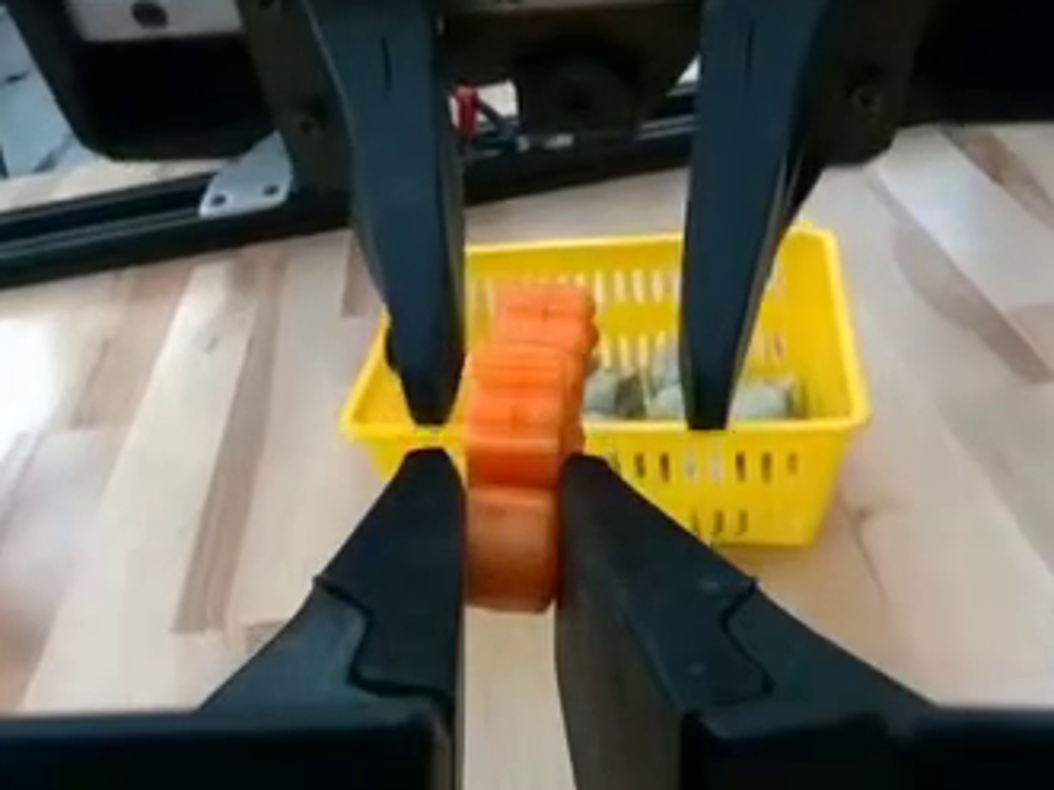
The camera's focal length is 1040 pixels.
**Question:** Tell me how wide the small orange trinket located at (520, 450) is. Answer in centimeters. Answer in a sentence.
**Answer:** The real width of the small orange trinket located at (520, 450) is roughly 1cm.

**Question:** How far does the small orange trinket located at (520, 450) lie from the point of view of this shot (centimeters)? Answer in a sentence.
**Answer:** The scene depth at the small orange trinket located at (520, 450) is 10cm.

